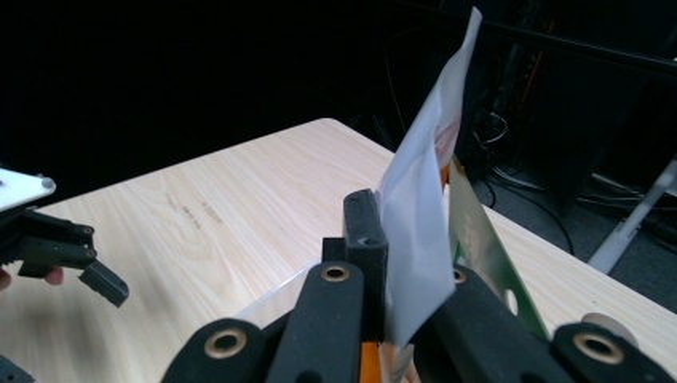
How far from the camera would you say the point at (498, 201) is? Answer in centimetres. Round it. Close to 160 cm.
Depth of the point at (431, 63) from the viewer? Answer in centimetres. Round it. Maybe 133 cm.
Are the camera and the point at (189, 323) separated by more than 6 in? yep
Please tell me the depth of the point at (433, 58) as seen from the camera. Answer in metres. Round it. It's about 1.32 m away.
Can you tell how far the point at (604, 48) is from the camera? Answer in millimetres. Close to 834 mm.
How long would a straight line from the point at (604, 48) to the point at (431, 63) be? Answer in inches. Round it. Roughly 23 in in a straight line.
